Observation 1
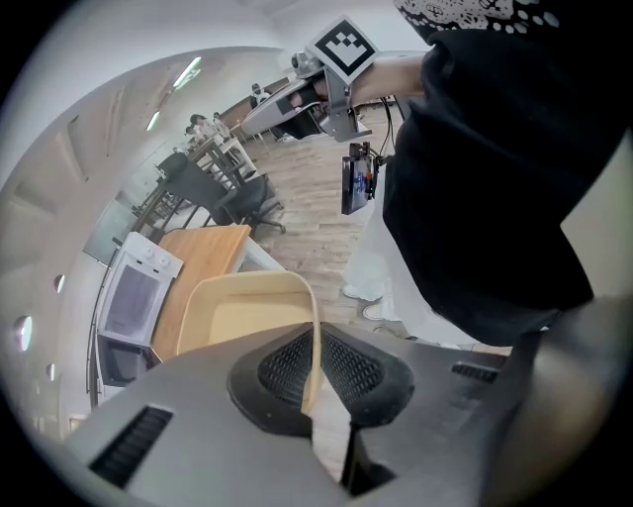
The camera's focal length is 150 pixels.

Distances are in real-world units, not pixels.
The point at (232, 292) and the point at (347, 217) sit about 127.5 cm from each other.
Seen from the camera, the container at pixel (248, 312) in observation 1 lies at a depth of 16.2 cm.
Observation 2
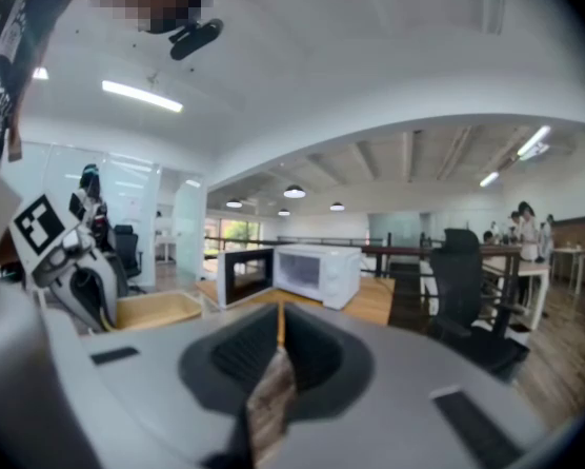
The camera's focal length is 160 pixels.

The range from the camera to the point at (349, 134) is 143.1 cm.
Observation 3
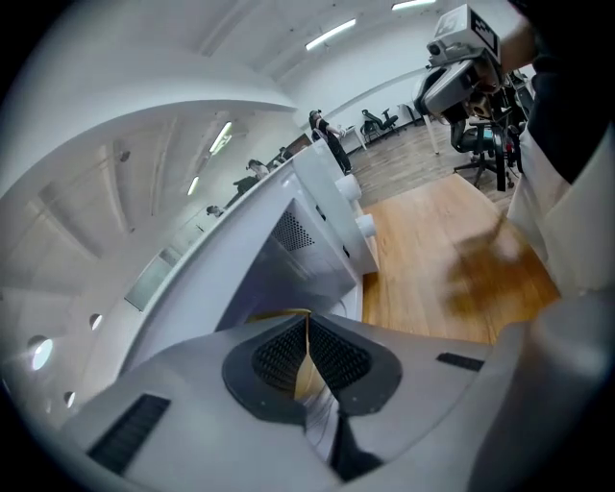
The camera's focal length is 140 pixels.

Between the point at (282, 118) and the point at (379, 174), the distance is 342.3 cm.
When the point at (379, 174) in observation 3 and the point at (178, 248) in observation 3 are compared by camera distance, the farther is the point at (178, 248) in observation 3.
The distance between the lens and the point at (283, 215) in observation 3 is 17.0 cm.
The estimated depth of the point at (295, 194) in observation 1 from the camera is 174.5 cm.
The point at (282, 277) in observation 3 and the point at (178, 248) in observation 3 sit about 609.2 cm from each other.
